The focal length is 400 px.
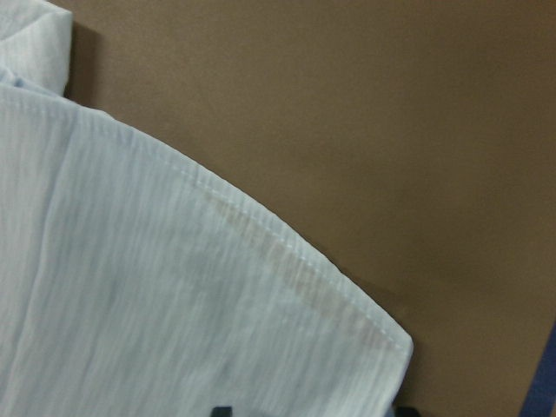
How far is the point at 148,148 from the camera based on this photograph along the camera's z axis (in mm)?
163

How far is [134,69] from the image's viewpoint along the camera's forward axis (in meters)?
0.171

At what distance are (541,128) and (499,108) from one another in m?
0.017

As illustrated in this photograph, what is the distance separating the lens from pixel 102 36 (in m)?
0.173

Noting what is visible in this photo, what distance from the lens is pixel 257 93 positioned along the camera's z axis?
16.3cm

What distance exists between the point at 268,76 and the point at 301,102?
0.018 meters

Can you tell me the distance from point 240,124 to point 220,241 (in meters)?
0.048

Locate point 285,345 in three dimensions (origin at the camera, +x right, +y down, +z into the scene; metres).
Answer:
(0.002, 0.054, 0.158)

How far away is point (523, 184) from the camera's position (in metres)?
0.148

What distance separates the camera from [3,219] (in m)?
0.179

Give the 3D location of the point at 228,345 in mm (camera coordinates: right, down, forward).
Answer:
(-21, 56, 162)

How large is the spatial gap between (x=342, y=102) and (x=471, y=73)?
0.048m

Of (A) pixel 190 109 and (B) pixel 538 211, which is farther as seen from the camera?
(A) pixel 190 109

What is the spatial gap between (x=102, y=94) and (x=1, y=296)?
0.101 meters

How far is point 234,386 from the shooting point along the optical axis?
6.32 inches

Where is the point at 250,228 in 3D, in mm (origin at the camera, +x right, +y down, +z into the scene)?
(-11, 9, 161)

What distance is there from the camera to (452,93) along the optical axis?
15.1 centimetres

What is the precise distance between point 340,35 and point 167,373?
0.504 feet

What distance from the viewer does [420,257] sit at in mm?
153
